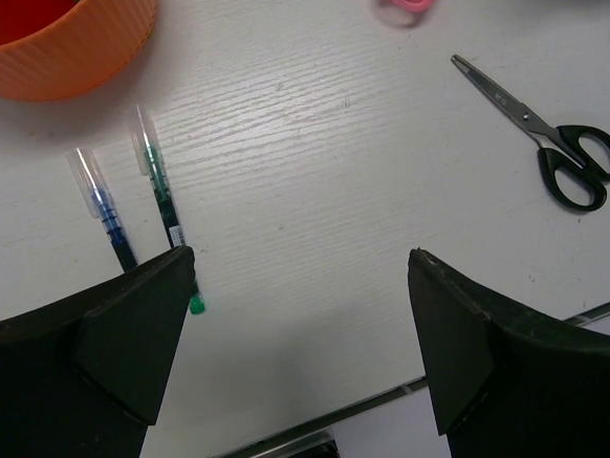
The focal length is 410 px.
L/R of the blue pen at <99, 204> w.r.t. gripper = left
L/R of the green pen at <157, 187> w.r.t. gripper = left
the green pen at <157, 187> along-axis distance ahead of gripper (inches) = 3.9
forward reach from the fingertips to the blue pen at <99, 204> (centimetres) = 8.7
